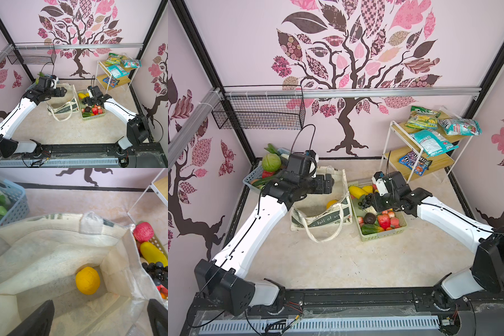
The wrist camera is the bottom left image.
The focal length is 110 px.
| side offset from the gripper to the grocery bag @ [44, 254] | left 112 millimetres |
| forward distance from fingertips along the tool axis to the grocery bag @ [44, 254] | 129 millimetres |
